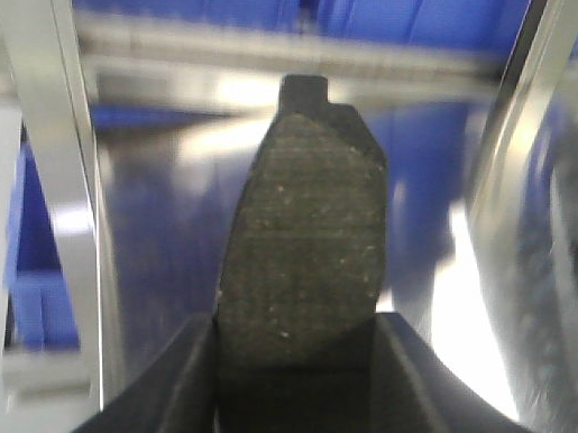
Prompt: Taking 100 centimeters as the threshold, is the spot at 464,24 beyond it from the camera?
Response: no

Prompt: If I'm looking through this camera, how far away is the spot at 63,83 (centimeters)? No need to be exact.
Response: 57

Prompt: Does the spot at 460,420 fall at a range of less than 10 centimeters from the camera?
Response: yes

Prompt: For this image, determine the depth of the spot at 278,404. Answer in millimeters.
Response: 117

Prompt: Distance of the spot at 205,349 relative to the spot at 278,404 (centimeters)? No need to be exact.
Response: 2

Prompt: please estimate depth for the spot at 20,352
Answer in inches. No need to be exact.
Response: 36

